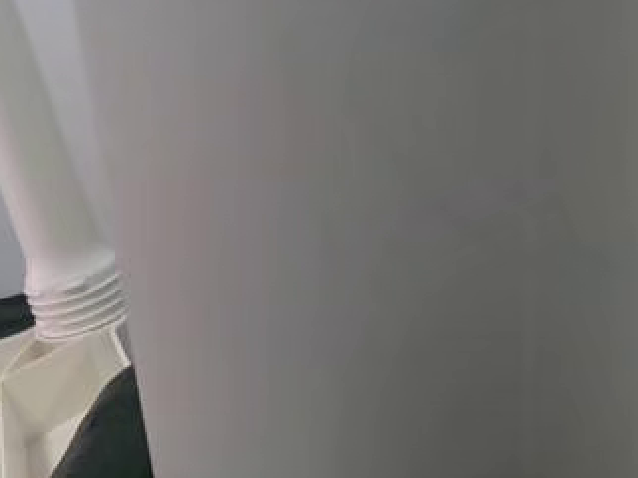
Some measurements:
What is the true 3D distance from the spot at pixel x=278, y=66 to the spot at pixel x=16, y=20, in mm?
About 296 millimetres apart.
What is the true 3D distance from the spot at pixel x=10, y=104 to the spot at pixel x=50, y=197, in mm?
About 42 millimetres apart.
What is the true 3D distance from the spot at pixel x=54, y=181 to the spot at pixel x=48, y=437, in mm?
About 105 millimetres apart.
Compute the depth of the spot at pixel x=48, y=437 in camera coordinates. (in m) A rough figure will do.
The spot at pixel x=48, y=437 sits about 0.31 metres away.
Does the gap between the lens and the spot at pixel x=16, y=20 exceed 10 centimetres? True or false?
True.
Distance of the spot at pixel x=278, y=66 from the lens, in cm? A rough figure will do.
The camera is 6 centimetres from the spot at pixel x=278, y=66.
